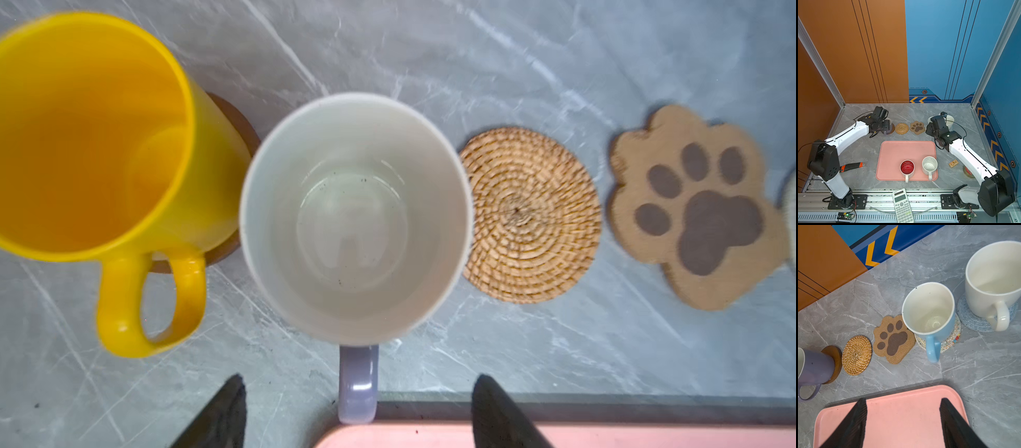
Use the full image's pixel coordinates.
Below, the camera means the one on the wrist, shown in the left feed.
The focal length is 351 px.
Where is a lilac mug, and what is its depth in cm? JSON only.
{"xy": [354, 215], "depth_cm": 22.2}
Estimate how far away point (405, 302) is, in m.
0.144
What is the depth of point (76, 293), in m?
0.215
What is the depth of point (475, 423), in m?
0.093
